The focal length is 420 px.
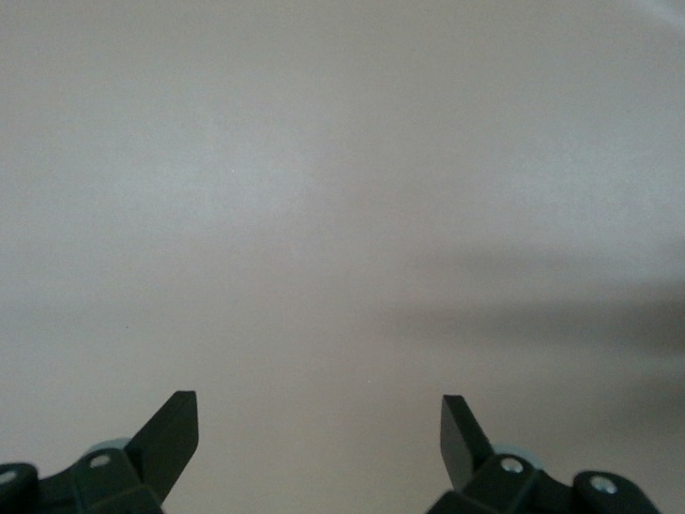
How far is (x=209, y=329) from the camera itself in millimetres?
589

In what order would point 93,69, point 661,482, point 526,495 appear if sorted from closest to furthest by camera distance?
point 526,495 → point 93,69 → point 661,482

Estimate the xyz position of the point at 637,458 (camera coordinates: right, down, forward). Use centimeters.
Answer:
(42.1, 28.5, 59.4)

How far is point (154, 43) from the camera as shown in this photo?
0.549 meters

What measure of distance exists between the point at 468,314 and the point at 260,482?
1.289ft

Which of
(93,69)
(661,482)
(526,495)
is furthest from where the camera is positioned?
(661,482)

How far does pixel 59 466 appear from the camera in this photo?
2.021 ft

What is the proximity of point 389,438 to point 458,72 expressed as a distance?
51.7 centimetres

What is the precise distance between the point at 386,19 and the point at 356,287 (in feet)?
1.170

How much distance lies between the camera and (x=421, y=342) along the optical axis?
0.584 metres

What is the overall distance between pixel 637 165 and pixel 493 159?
19.3 centimetres

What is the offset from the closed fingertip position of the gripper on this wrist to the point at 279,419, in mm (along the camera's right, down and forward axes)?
(-86, 167, 437)

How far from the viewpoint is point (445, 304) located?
1.895 ft

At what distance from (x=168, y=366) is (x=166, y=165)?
286mm

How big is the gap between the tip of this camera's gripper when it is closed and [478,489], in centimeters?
8.1

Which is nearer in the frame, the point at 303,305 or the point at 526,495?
the point at 526,495

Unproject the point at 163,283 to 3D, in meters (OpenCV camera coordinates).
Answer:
(-0.258, 0.031, 0.584)

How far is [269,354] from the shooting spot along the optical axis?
59.1 centimetres

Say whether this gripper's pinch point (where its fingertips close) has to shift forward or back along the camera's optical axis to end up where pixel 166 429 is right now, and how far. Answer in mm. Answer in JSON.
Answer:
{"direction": "back", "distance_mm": 41}

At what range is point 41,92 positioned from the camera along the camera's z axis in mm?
559

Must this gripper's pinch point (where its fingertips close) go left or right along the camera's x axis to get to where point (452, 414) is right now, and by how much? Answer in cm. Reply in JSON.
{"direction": "right", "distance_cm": 4.5}

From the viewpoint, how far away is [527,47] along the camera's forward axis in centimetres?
53.9

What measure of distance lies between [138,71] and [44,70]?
12.8cm

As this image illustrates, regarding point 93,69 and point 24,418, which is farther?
point 24,418

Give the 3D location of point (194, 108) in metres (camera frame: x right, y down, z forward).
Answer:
(-0.205, -0.206, 0.557)

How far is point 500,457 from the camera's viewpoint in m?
0.109

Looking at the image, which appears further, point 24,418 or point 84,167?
point 24,418
